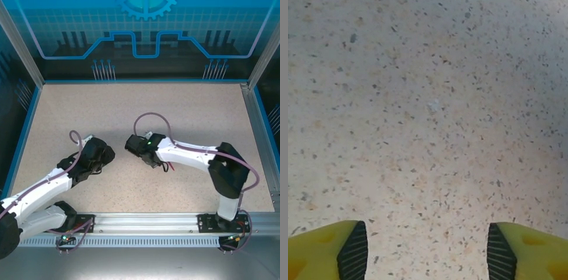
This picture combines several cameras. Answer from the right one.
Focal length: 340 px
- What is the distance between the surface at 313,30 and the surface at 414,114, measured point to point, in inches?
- That's roughly 2.9 inches.
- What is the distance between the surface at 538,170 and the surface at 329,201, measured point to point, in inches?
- That's roughly 6.2 inches.
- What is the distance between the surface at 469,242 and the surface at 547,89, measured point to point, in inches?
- That's roughly 5.2 inches.
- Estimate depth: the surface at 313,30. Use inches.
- Roughly 7.0 inches from the viewpoint.
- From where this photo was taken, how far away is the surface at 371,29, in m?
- Around 0.193 meters.
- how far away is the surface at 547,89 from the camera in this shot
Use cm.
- Around 26.6 centimeters.
